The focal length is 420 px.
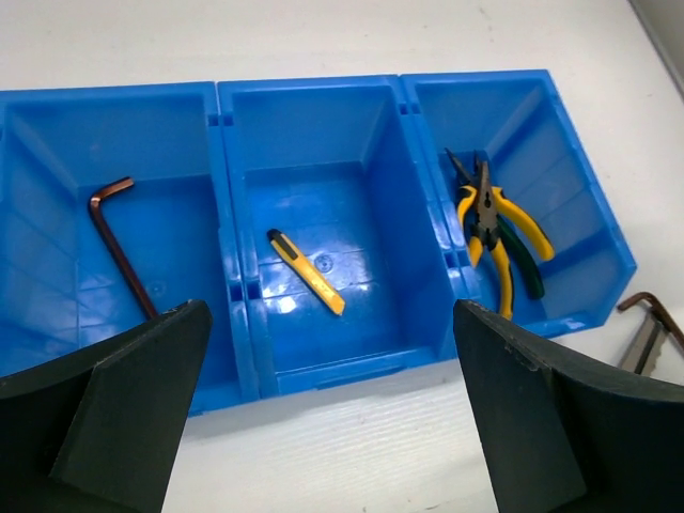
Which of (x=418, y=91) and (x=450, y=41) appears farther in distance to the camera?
(x=450, y=41)

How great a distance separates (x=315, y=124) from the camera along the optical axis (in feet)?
1.227

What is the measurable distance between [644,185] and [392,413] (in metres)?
0.425

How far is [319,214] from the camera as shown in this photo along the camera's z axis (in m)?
0.418

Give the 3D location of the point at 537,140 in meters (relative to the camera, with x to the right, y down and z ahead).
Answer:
(0.186, -0.118, 0.402)

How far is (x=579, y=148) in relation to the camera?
0.363m

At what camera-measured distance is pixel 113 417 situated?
0.091 m

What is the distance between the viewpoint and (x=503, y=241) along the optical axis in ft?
1.409

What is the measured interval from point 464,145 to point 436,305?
8.71 inches

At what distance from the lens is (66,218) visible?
1.165ft

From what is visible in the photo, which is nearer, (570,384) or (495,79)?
(570,384)

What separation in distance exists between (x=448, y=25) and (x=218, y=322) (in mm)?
477

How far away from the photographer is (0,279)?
249mm

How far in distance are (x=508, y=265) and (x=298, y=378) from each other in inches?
9.12

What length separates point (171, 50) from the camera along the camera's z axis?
45.7 centimetres

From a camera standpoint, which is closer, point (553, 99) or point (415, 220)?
point (415, 220)

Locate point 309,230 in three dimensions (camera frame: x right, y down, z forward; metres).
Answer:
(-0.035, -0.031, 0.410)

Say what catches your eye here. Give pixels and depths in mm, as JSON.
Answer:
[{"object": "dark hex key", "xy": [115, 248], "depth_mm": 362}]
